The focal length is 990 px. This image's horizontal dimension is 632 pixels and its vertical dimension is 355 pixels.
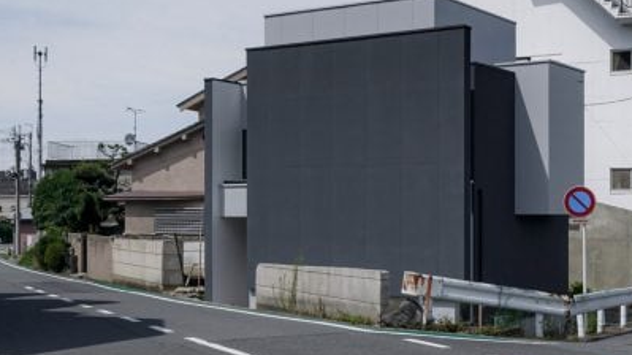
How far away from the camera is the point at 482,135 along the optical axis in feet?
68.0

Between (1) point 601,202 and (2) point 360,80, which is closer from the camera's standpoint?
(2) point 360,80

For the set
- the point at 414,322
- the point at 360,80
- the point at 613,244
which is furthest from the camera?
the point at 613,244

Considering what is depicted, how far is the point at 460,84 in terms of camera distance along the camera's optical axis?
20.1m

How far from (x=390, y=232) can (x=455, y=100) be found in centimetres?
318

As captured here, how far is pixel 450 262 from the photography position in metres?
20.1

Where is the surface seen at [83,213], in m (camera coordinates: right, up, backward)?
(-11.00, -1.65, -48.39)

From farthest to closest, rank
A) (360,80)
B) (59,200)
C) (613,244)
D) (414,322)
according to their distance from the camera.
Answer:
(59,200) → (613,244) → (360,80) → (414,322)

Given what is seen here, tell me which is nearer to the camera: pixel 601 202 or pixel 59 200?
pixel 601 202

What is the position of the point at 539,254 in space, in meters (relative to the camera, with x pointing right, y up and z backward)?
(5.20, -1.79, -23.00)

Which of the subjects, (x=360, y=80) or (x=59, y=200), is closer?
(x=360, y=80)

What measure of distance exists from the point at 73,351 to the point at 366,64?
9.77 m

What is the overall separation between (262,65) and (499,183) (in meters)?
6.57

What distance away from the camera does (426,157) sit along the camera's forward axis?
67.6 feet

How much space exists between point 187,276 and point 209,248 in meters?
6.74

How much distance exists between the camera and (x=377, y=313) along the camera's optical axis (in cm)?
1816

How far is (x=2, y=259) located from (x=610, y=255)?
143ft

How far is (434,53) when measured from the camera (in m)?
20.6

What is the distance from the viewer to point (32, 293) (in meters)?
29.3

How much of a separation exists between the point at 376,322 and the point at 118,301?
30.2 ft

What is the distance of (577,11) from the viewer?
31934 mm

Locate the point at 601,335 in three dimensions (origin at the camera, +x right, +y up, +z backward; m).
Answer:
(5.25, -2.90, -18.16)

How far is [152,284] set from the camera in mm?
32995
